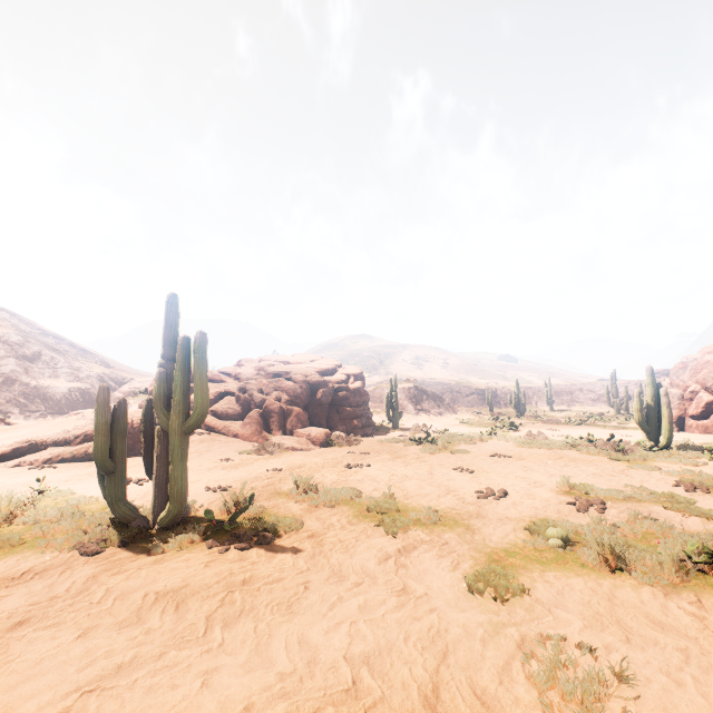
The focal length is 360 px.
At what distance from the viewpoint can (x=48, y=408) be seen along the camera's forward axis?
34969mm

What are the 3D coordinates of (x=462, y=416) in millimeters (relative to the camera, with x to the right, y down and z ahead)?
(10567, 5919, 35406)

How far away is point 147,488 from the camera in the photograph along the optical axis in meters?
8.10

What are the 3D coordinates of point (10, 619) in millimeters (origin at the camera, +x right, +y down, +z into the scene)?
(-3197, 2435, 3295)

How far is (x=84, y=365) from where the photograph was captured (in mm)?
47156

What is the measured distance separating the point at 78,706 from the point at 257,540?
2686 millimetres

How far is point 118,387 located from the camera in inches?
1897

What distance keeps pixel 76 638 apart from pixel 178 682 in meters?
1.21

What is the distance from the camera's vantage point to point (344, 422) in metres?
18.0

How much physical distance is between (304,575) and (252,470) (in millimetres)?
6078

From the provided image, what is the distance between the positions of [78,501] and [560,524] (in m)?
8.71

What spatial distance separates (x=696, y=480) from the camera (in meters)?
7.91

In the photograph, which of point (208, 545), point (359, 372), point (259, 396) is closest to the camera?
point (208, 545)

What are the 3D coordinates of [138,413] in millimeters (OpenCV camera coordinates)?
(-8238, 2170, 13484)

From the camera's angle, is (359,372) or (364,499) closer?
(364,499)

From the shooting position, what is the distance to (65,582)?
13.2ft

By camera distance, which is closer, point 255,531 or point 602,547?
point 602,547

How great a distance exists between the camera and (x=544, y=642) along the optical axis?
9.57ft

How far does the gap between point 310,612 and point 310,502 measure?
3.41 metres

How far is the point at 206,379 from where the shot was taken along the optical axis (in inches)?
219

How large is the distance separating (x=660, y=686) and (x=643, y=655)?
0.31 meters

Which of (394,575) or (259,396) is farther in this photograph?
(259,396)

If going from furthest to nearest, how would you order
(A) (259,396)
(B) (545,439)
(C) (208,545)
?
(A) (259,396) → (B) (545,439) → (C) (208,545)
